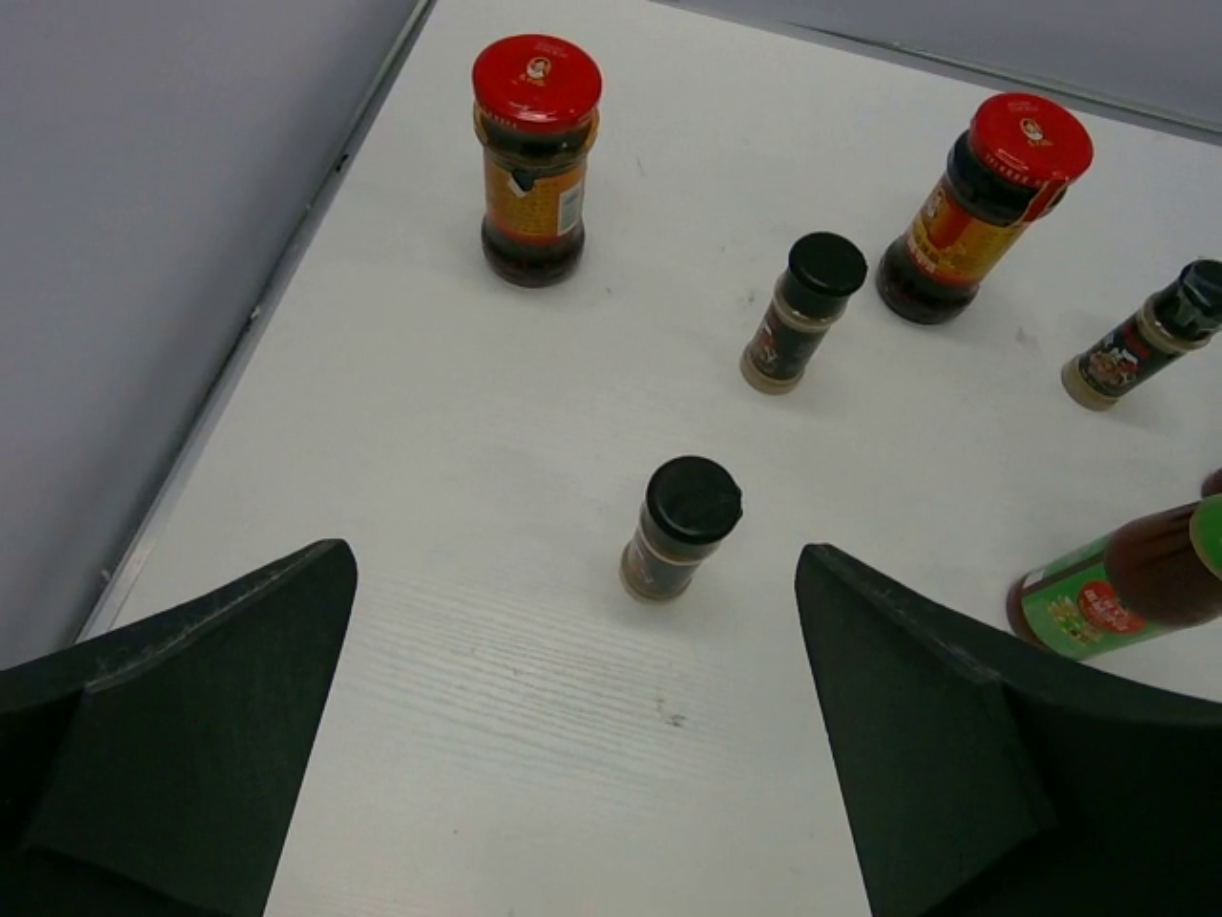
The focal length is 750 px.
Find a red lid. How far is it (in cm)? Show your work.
Position in the image: (537, 81)
Edges: (474, 84), (600, 84)
Span in the image = 600 - 474 = 126 px
True span ≈ 6.3 cm
Distance from the camera = focal length × true span / span in the image = 750 × 6.3 / 126 = 37.5 cm
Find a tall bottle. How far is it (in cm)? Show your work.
Position in the image: (1138, 583)
Edges: (1108, 536), (1140, 640)
Span in the image = √((1140 - 1108)² + (640 - 536)²) = 109 px
True span ≈ 5.3 cm
Distance from the camera = focal length × true span / span in the image = 750 × 5.3 / 109 = 36.5 cm
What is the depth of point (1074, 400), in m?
0.487
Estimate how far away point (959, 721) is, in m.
0.083
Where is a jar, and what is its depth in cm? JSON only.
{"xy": [1012, 167], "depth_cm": 38.4}
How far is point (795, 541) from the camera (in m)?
0.426
